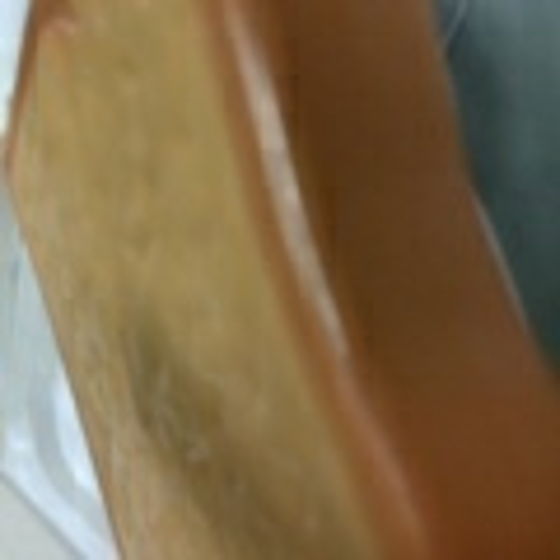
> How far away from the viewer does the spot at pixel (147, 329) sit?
63mm.
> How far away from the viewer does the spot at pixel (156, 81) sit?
48mm.
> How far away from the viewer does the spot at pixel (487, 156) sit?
156mm.
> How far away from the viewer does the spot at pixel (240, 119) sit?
39mm.
